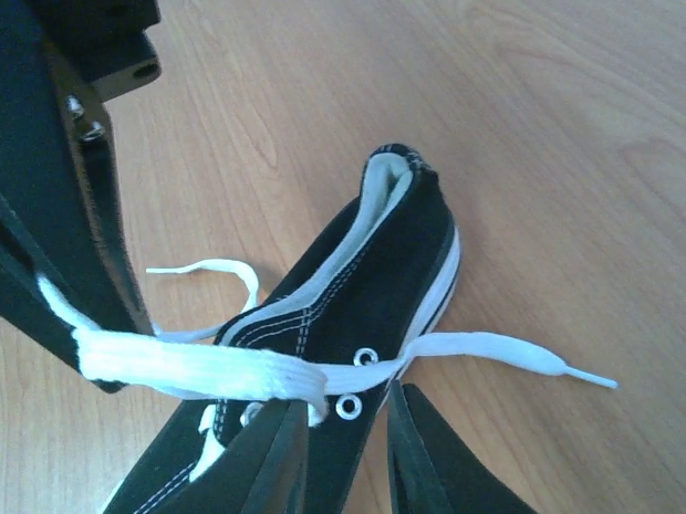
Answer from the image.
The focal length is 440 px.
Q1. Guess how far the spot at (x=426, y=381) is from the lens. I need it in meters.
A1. 0.185 meters.

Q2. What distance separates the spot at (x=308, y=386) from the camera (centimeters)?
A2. 8.7 centimeters.

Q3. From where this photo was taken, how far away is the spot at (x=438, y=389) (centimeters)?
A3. 18.2 centimeters.

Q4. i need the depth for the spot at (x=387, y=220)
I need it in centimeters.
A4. 17.3 centimeters.

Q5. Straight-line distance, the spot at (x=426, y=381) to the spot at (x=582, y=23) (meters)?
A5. 0.250 meters.

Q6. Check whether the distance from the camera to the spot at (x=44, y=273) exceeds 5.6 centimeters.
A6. Yes.

